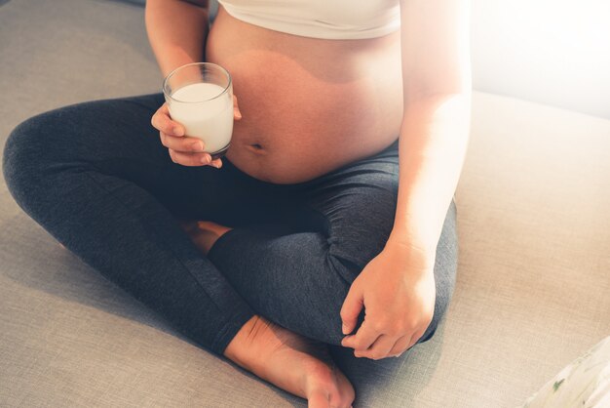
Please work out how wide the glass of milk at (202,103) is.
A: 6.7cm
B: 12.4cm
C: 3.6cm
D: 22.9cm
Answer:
A
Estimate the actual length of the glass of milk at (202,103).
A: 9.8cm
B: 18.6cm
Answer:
A
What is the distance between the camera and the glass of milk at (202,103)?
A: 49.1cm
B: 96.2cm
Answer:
B
